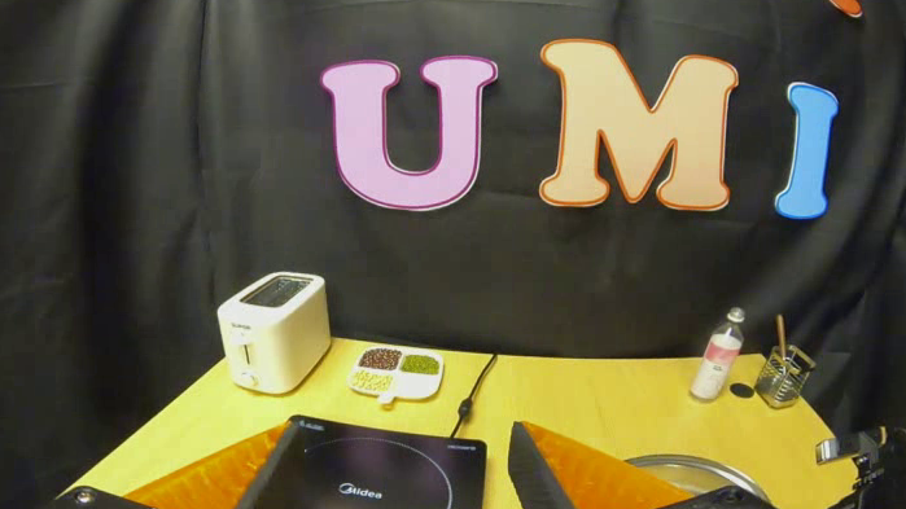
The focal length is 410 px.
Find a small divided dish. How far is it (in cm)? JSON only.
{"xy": [393, 372], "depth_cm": 63.6}
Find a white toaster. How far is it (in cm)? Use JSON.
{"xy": [272, 316], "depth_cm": 53.8}
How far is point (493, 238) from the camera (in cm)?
65.1
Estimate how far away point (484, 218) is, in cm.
64.4
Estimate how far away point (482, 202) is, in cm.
63.8
